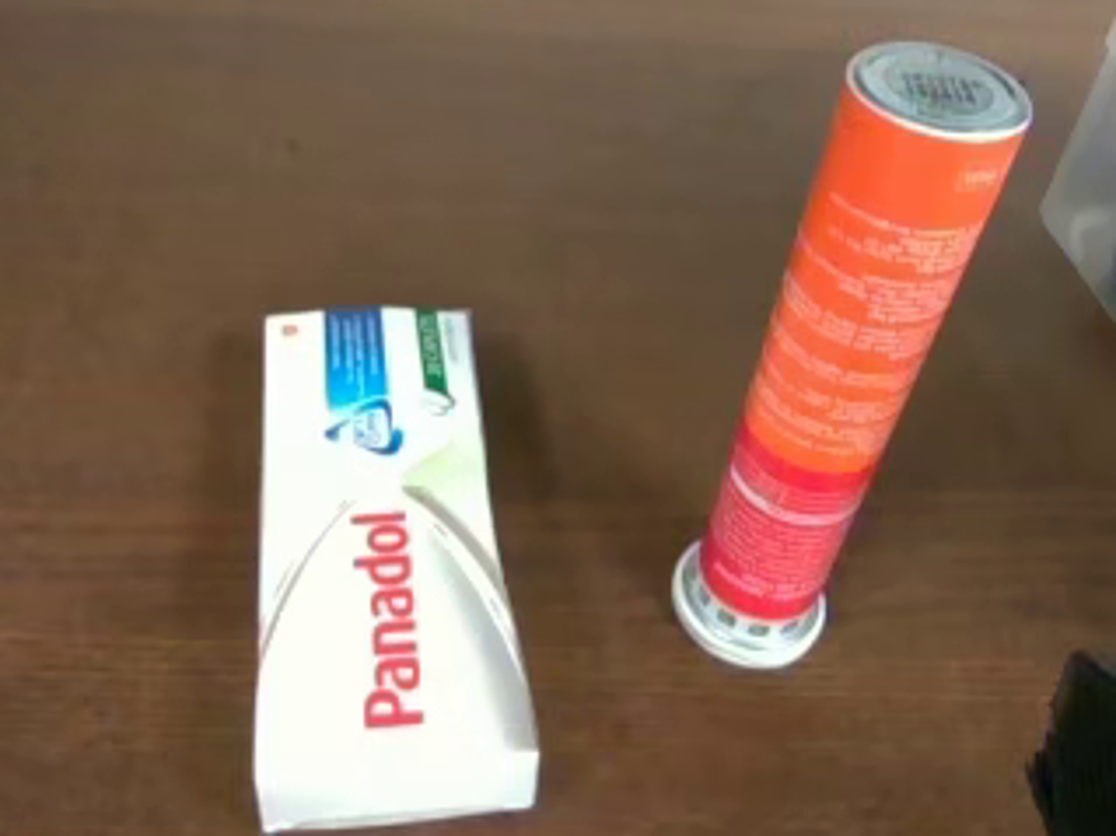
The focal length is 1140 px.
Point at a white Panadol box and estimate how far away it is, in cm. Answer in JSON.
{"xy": [390, 680], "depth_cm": 21.0}
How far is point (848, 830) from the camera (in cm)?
22.5
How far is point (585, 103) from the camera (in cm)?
42.2
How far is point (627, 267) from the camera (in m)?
0.353
